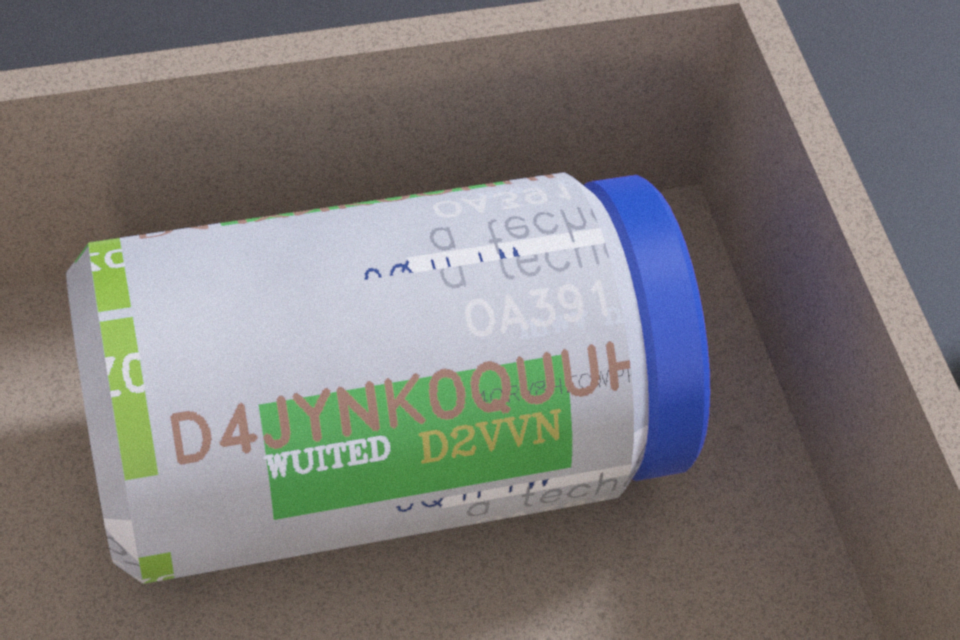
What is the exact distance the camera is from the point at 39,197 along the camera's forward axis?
491 millimetres

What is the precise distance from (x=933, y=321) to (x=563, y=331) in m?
0.15

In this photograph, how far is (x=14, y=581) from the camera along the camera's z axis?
1.521ft

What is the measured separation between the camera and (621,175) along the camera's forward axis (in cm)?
54.1

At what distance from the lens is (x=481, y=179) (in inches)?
20.78

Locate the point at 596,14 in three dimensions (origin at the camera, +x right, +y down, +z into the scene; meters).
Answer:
(0.030, -0.079, 0.490)

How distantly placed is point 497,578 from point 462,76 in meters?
0.13

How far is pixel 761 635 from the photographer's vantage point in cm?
46.6

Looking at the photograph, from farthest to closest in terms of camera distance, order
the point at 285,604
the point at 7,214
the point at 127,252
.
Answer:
the point at 7,214 > the point at 285,604 > the point at 127,252

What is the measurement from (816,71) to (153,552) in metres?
0.27

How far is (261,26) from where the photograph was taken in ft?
1.92

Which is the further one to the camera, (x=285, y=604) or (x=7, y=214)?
(x=7, y=214)

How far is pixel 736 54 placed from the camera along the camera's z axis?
19.84 inches

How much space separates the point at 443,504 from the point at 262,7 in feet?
0.71

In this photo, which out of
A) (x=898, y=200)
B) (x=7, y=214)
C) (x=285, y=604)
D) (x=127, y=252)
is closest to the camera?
(x=127, y=252)

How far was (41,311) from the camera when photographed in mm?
513

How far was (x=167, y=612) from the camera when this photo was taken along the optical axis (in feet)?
1.51

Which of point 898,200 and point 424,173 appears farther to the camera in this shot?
point 898,200

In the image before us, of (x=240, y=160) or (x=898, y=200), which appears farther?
(x=898, y=200)

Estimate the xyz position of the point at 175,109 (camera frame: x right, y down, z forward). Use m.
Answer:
(-0.076, -0.053, 0.477)

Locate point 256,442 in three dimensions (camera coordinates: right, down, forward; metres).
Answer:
(-0.049, 0.027, 0.413)

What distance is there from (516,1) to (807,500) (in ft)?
0.65

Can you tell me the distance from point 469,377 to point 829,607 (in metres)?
0.12
